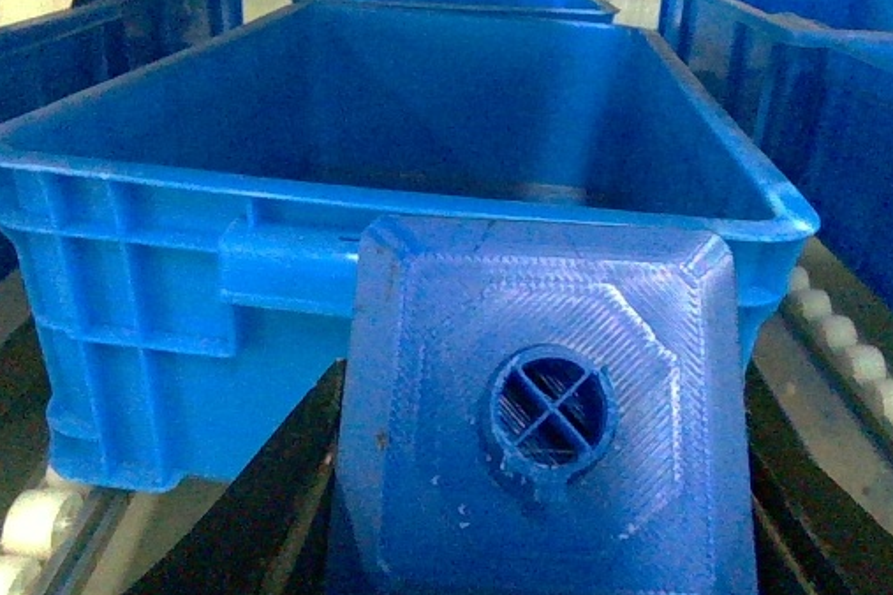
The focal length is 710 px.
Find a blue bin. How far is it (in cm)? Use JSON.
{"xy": [185, 205], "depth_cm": 25.4}
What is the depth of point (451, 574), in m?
0.065
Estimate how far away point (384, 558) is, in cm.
6.6
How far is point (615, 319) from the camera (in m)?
0.071
